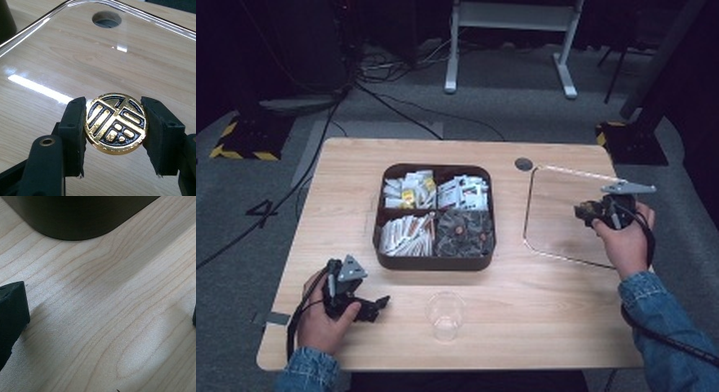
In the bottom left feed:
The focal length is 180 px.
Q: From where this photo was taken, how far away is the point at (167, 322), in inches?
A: 3.8
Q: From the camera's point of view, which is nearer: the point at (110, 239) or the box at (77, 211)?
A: box at (77, 211)
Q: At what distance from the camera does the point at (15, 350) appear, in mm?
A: 91
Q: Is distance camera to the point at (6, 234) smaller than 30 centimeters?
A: yes
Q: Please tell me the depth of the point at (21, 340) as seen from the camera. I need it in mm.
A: 93
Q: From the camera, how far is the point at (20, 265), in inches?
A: 4.3
